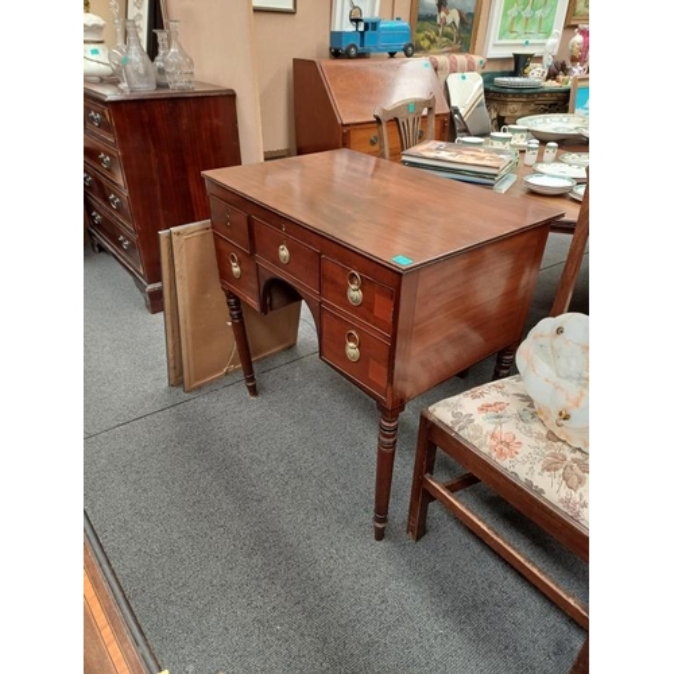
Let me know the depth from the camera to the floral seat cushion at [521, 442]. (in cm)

approximately 151.1 cm

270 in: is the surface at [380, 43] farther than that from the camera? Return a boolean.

false

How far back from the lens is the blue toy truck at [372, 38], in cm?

approximately 322.2 cm

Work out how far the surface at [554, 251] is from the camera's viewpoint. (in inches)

approximately 128.0 in

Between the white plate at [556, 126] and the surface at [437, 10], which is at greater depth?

the surface at [437, 10]

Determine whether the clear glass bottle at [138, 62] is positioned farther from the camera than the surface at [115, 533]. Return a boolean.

true

